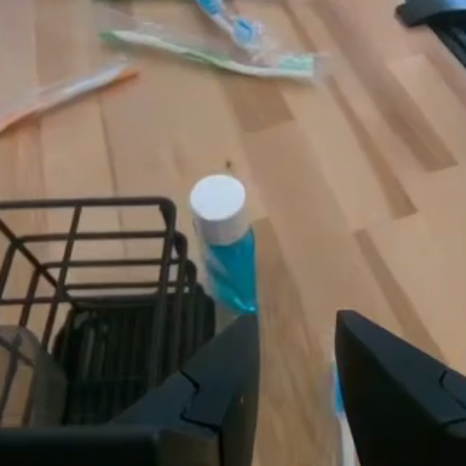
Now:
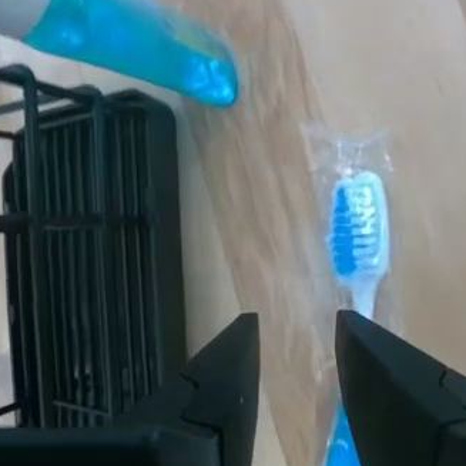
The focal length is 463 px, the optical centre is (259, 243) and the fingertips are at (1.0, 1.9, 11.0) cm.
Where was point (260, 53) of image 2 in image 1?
[273, 292]
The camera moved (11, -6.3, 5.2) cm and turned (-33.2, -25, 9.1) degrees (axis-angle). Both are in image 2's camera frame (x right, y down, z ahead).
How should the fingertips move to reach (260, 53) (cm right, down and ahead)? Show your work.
Match in image 1: (273, 292)
Lens distortion: small
With the camera's turn undone = (273, 292) rotated by (33.2, 25, -9.1) degrees = (499, -36)
Parallax in x = 499 - 260 = 239 px
Pixels from centre = 499 - 259 = 240 px
Depth = (focal length × move right - pixels from centre × move ahead) / parallax = (463 × 11 - 240 × 5.2) / 239 = (5093 - 1248) / 239 = 3845 / 239 = 16.1 cm
Right of the camera = (x - centre x) × depth / focal length = (260 - 259) × 16.1 / 463 = 0.0 cm
Down from the camera = (y - centre y) × depth / focal length = (53 - 243) × 16.1 / 463 = -6.6 cm
From the fingertips = (right, down, depth) - fingertips = (0.0, -6.6, 16.1) - (1.0, 1.9, 11.0) = (-1.0, -8.5, 5.1) cm
If I closed now, would that point be between the fingertips? no
